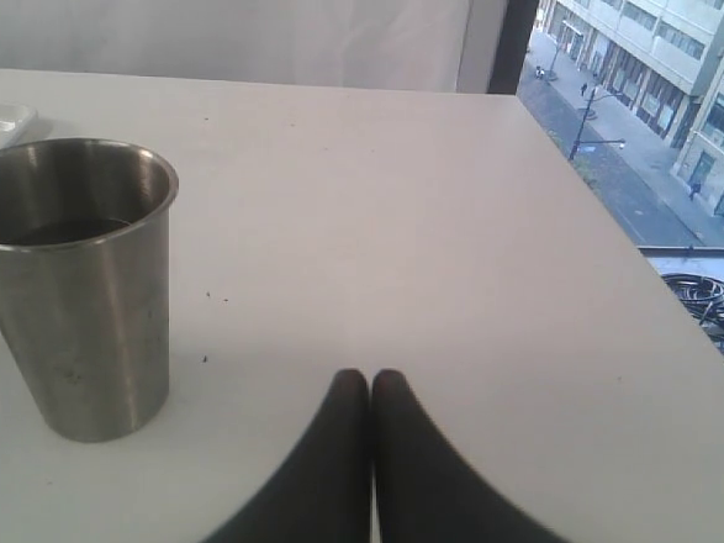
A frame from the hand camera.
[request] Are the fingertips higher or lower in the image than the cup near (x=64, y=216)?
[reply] Lower
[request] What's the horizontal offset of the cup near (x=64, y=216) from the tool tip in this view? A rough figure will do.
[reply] Left: 0.14m
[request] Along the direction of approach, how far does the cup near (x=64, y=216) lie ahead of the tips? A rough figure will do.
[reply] 0.19m
